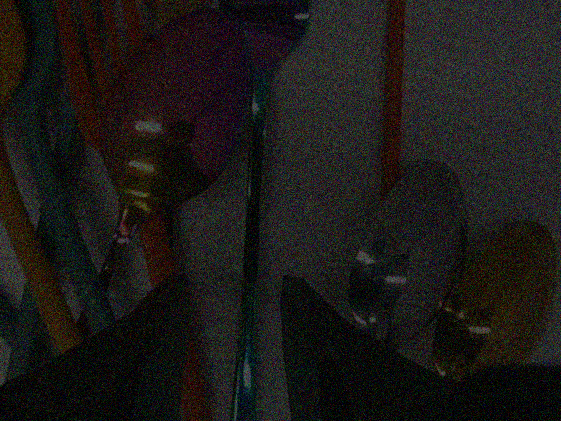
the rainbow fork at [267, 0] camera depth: 13.5 centimetres
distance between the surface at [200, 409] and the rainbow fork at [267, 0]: 12.4 centimetres
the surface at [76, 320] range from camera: 16.3 centimetres
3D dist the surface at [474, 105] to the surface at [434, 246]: 3.9 centimetres
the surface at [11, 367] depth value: 16.1 centimetres
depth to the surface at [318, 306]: 12.0 centimetres
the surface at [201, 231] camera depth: 15.6 centimetres
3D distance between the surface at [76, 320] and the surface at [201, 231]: 5.1 centimetres
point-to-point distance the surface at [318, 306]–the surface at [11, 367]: 10.7 centimetres
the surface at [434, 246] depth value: 14.9 centimetres
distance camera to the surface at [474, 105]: 14.9 centimetres
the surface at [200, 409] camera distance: 16.9 centimetres
